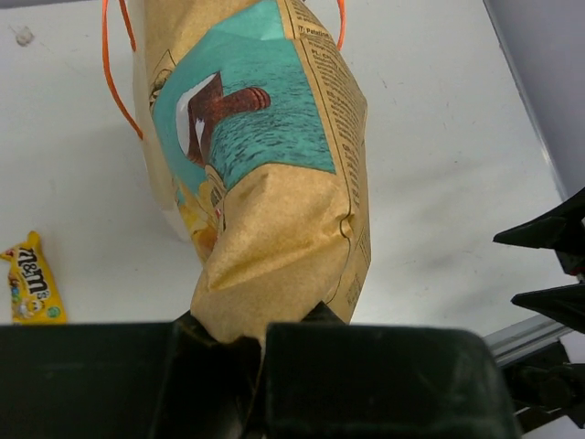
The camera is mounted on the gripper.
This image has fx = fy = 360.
Input: Can you tell how far the surface at x=111, y=211 is from the camera?
Output: The distance from the camera to the surface at x=111, y=211 is 0.519 m.
Input: Need depth of the surface at x=506, y=191 from the camera.
Output: Measured from the camera, the surface at x=506, y=191 is 0.654 m away.
Input: Guess how far the surface at x=190, y=75 is from the lens.
Output: From where the picture was taken, the surface at x=190, y=75 is about 0.129 m away.
Input: Quick check: how far is the surface at x=121, y=137 from the surface at x=18, y=282?
Output: The Euclidean distance from the surface at x=121, y=137 to the surface at x=18, y=282 measures 0.241 m.
Input: Is the surface at x=130, y=70 or is the surface at x=18, y=282 the farther one from the camera?
Output: As for the surface at x=130, y=70 and the surface at x=18, y=282, the farther away is the surface at x=130, y=70.
Input: how far away is the surface at x=146, y=216 from the camera in this shot
Output: From the look of it, the surface at x=146, y=216 is 0.528 m from the camera.
Input: Checking: how far is the surface at x=121, y=137 from my camera right now?
Output: The range from the camera to the surface at x=121, y=137 is 0.539 m.
Input: Determine the distance from the surface at x=146, y=216 to the surface at x=111, y=211.
Output: Taking depth into account, the surface at x=146, y=216 and the surface at x=111, y=211 are 0.050 m apart.
